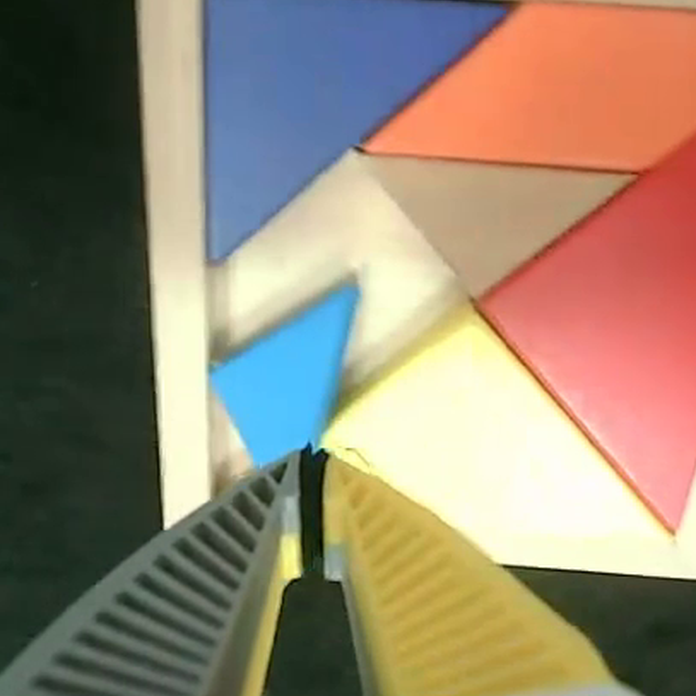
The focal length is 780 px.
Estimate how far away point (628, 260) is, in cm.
14.6
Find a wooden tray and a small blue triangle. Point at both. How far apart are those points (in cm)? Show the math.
Wooden tray: pixel (175, 298), depth ≈ 15.0 cm
Small blue triangle: pixel (286, 375), depth ≈ 15.5 cm
Gap across the image ≈ 2.6 cm
Depth gap = 15.5 - 15.0 = 0.5 cm
Straight-line distance = √(gap across the image² + depth gap²) = √(2.6² + 0.5²) = 2.6 cm
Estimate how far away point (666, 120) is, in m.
0.135
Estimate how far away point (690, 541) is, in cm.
17.2
